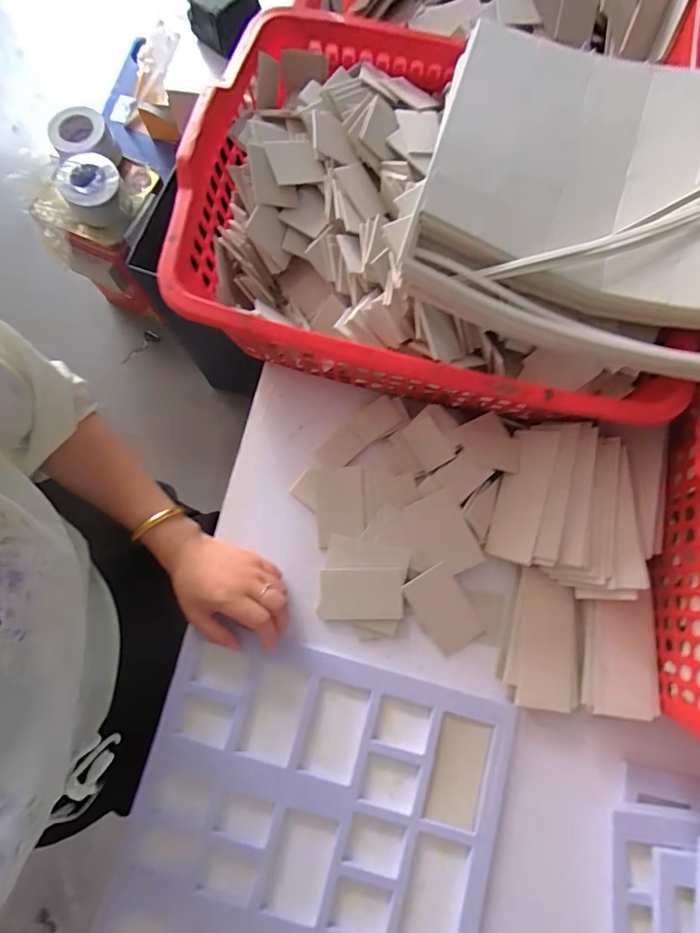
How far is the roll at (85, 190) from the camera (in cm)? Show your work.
Edge pixels: (90, 153), (90, 227)
Real size ≈ 17.2 cm
Apparent size = 227 - 153 = 74 px
Focal length ≈ 450 px
Distance from the camera = focal length * real size / apparent size = 450 * 17.2 / 74 = 104.6 cm
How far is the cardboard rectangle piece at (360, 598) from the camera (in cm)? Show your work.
Edge pixels: (319, 594), (402, 594)
Real size ≈ 9.0 cm
Apparent size = 402 - 319 = 83 px
Distance from the camera = focal length * real size / apparent size = 450 * 9.0 / 83 = 48.8 cm
